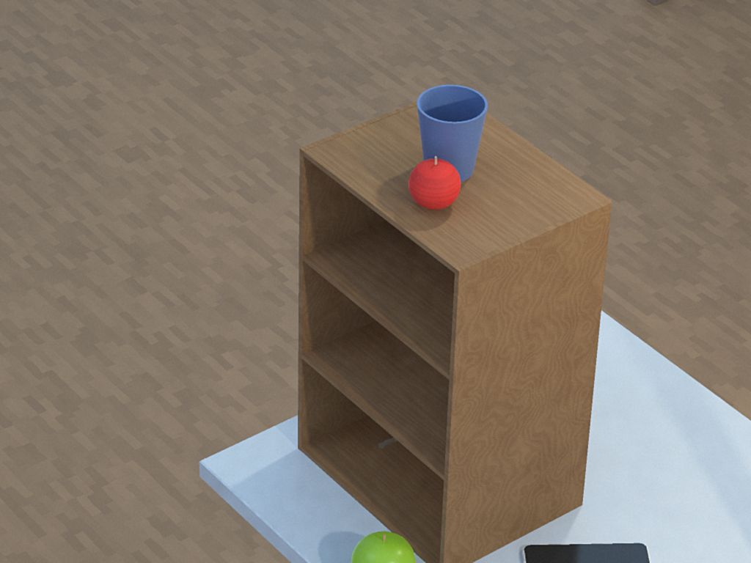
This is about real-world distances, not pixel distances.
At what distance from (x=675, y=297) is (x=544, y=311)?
1.754 meters

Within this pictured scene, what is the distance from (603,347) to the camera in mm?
3516

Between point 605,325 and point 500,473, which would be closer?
point 500,473

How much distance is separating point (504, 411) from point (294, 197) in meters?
1.949

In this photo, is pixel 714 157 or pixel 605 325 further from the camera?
pixel 714 157

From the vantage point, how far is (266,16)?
5483mm

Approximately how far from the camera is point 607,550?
125.00 inches

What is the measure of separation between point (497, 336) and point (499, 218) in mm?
140

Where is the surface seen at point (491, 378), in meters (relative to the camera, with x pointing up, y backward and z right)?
(-0.115, -2.995, 0.137)

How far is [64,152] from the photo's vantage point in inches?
198.80

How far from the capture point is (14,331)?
458.5 centimetres

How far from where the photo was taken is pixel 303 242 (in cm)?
312.3

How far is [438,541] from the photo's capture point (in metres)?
3.183

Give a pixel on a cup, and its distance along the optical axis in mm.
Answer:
(452,125), 2931 mm

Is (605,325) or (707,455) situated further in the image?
(605,325)

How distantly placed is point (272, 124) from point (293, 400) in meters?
0.879

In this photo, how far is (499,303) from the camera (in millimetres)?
2931

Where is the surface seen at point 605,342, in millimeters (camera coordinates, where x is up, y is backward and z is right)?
(-85, -3525, 319)
